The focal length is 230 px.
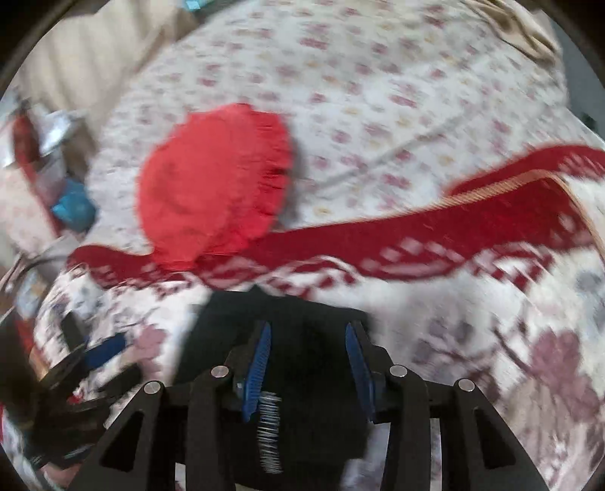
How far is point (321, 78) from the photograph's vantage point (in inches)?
13.76

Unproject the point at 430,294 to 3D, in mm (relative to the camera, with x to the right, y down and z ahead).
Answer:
(132, 27, 217)

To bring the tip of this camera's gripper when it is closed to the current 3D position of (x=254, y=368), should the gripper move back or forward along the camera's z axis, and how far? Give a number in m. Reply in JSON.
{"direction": "back", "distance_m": 0.047}

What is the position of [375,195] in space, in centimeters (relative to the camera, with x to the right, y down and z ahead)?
(13.1, -13.3, 39.9)

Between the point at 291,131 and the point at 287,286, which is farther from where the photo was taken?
the point at 291,131

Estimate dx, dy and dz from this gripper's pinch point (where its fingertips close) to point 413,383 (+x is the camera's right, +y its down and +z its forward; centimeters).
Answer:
(3.6, 0.3, -6.3)

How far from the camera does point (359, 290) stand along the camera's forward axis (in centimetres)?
26.1

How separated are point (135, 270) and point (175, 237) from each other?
237mm

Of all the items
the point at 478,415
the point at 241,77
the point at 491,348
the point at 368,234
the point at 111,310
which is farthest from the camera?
the point at 111,310

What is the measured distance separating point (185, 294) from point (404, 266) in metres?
0.334

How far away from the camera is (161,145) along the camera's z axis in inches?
15.79

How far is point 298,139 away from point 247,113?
0.111 meters

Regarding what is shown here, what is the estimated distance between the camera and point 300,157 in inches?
15.85

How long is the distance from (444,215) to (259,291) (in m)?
0.270

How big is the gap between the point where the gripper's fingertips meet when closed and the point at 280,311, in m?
0.105

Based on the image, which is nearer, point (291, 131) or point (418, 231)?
point (418, 231)

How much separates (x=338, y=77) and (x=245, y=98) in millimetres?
196

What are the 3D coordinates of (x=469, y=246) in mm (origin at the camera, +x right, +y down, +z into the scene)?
(209, -27, 240)

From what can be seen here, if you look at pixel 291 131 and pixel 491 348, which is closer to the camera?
pixel 491 348

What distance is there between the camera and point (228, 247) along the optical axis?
1.312 ft

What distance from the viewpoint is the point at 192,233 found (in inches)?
15.60

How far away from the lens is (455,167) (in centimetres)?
32.7

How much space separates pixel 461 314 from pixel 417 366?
0.076 metres

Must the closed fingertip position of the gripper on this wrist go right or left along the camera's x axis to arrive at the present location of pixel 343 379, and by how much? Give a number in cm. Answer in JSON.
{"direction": "right", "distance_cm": 3.1}

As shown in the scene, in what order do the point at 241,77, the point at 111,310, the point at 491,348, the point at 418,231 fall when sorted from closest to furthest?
the point at 491,348 → the point at 418,231 → the point at 241,77 → the point at 111,310

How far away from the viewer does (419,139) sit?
12.91 inches

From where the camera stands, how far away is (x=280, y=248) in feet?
1.174
